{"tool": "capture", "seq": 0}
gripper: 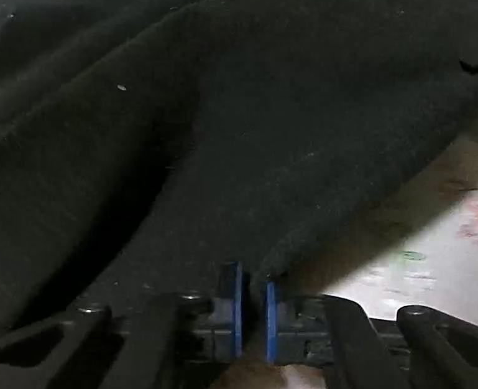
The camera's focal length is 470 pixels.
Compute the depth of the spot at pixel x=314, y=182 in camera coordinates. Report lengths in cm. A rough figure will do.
Around 18 cm.

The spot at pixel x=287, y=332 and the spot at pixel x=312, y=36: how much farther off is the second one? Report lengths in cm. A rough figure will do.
That's about 10 cm.

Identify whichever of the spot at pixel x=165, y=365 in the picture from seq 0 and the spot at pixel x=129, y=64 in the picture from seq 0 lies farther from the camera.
The more distant is the spot at pixel x=129, y=64 in the picture from seq 0.

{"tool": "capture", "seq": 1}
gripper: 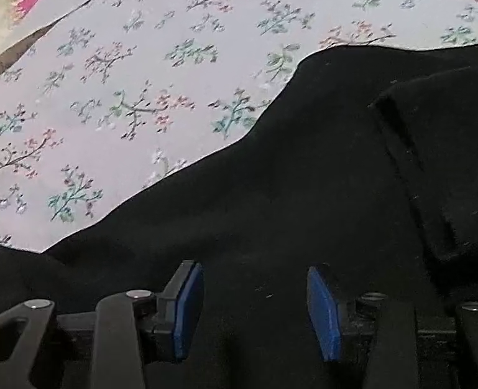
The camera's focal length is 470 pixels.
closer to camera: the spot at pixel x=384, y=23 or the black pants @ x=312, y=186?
The black pants @ x=312, y=186 is nearer.

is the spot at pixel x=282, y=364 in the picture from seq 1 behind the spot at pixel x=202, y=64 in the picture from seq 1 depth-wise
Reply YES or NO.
NO

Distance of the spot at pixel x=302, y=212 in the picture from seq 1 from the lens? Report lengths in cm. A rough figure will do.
I'd say 23 cm.

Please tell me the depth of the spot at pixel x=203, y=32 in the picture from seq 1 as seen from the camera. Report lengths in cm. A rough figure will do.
35 cm.

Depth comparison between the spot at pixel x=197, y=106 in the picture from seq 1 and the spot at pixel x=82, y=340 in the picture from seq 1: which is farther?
Probably the spot at pixel x=197, y=106 in the picture from seq 1.

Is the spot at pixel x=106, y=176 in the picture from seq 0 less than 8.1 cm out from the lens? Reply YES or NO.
NO

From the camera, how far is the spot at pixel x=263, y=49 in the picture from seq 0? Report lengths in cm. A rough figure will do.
Looks like 20 cm.

